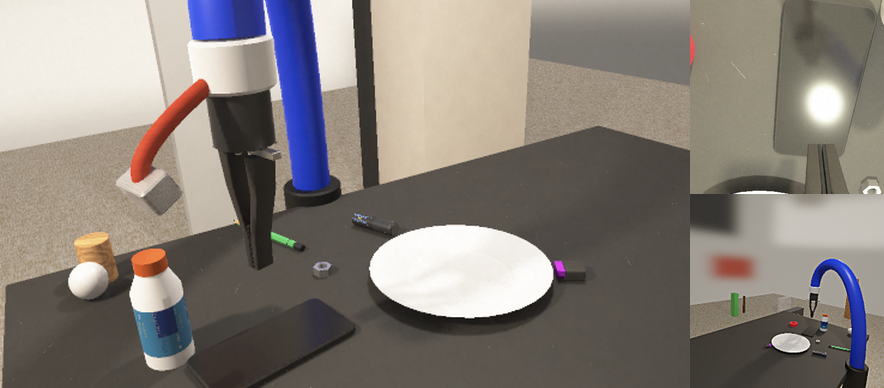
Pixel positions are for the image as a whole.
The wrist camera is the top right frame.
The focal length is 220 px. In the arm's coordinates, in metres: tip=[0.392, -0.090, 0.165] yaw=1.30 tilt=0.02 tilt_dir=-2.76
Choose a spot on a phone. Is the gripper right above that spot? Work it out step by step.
Phone: at (820, 72)
Going straight down, the gripper lands at: (815, 89)
Error right in the picture ≈ 0.004 m
Error up in the picture ≈ 0.017 m
Picture right, in the arm's axes = (cos(yaw), sin(yaw)) = (cos(1.30), sin(1.30)) = (0.267, 0.964)
Picture up, in the arm's axes = (-sin(yaw), cos(yaw)) = (-0.964, 0.267)
Move = error right · picture right + error up · picture up = 0.004 · (0.267, 0.964) + 0.017 · (-0.964, 0.267) = (-0.015, 0.008) m
New position = tip + move = (0.392, -0.090) + (-0.015, 0.008) = (0.377, -0.082) m
Length of the move = √((-0.015)² + 0.008²) = 0.017 m
Lined up (within 0.02 m)? 0.017 < 0.02, so yes
